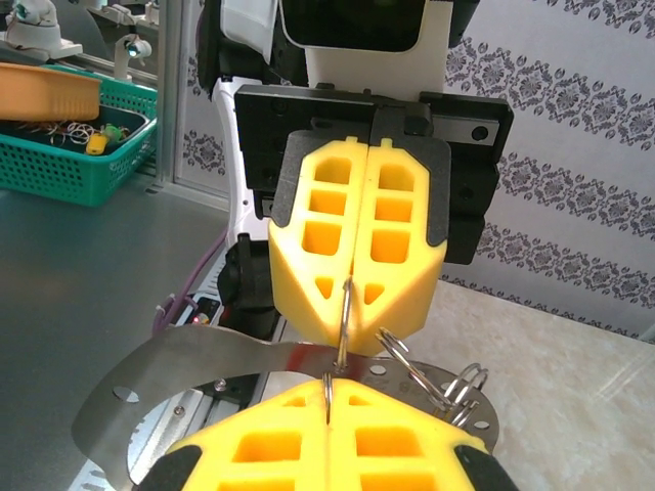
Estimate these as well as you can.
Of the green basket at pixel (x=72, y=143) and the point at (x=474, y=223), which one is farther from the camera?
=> The green basket at pixel (x=72, y=143).
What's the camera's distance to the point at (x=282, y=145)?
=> 15.5 centimeters.
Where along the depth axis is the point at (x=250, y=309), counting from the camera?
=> 42.5 centimeters.
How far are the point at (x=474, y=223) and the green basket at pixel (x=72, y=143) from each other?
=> 60.8 centimeters.
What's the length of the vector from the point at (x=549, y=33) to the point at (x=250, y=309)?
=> 55.4 centimeters.
